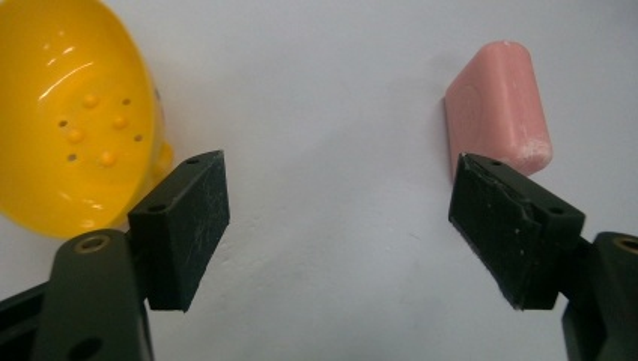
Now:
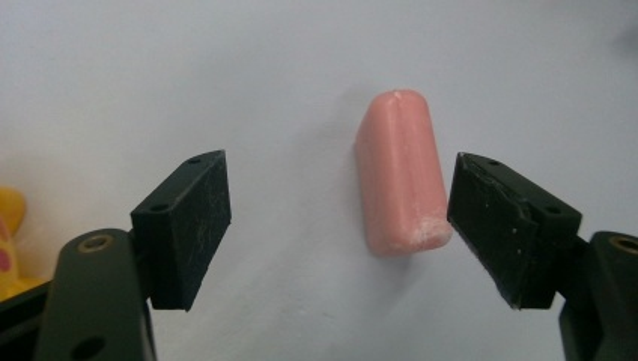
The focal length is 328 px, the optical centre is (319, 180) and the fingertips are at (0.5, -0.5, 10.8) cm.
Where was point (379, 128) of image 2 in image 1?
[489, 66]
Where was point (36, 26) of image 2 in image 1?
out of view
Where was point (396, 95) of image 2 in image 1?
[505, 43]
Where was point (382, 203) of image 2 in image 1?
[489, 127]
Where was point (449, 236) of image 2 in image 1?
[550, 158]
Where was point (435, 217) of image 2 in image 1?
[540, 139]
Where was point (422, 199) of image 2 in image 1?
[528, 124]
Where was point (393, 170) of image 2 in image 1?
[502, 99]
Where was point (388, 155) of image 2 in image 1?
[497, 88]
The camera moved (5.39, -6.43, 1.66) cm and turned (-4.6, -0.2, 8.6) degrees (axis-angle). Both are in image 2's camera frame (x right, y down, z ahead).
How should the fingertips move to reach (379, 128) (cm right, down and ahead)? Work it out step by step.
Match in image 1: (489, 66)
Lens distortion: small
Corrected for the turn = (489, 66) rotated by (4.6, 0.2, -8.6) degrees = (475, 10)
Parallax in y = 10 - 128 = -118 px
Pixels from centre = 10 - 180 = -170 px
Depth = (focal length * move down - pixels from centre * move ahead) / parallax = (328 * (-6.43) - (-170) * 1.66) / (-118) = (-2109.04 - (-282.2)) / (-118) = -1826.84 / (-118) = 15.5 cm
Right of the camera = (x - centre x) * depth / focal length = (379 - 319) * 15.5 / 328 = 2.8 cm
Down from the camera = (y - centre y) * depth / focal length = (128 - 180) * 15.5 / 328 = -2.5 cm
Offset = (right, down, depth) - fingertips = (2.8, -2.5, 15.5) - (0.5, -0.5, 10.8) = (2.3, -2.0, 4.7) cm
Between the fingers? no
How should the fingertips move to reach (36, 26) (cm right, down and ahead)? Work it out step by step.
Match in image 1: out of view, so can't triangulate
Estimated depth ≈ 21.7 cm
Right of the camera ≈ -18.9 cm
Down from the camera ≈ -10.3 cm
Offset = (right, down, depth) - fingertips = (-18.9, -10.3, 21.7) - (0.5, -0.5, 10.8) = (-19.4, -9.8, 10.9) cm
Between the fingers? no
